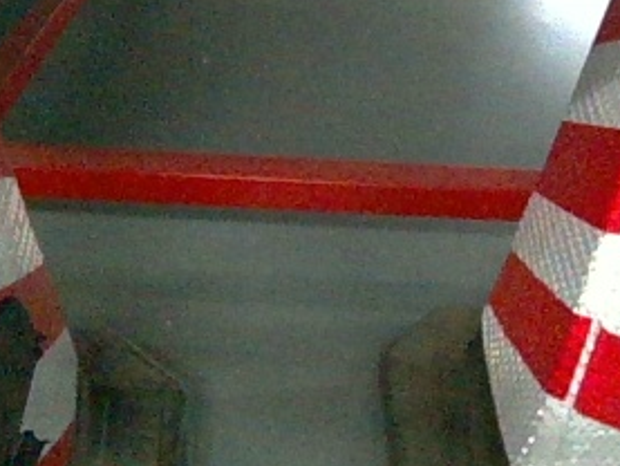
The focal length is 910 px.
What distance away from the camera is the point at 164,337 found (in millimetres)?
895

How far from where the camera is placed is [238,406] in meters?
0.827

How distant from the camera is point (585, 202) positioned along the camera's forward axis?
574 mm

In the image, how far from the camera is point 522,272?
2.246 feet

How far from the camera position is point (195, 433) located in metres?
0.805

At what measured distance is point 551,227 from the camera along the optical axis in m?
0.633

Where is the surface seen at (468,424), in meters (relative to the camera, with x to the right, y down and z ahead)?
(0.133, 0.158, 0.768)

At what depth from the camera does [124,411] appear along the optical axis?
74.5 cm

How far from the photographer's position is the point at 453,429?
780mm

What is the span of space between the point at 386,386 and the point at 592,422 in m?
0.254

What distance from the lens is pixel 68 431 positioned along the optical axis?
2.155 feet

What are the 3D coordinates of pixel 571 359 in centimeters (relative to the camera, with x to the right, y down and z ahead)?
(16.8, 8.1, 58.6)

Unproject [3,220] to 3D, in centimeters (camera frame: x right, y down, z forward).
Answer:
(-18.8, -0.9, 56.7)
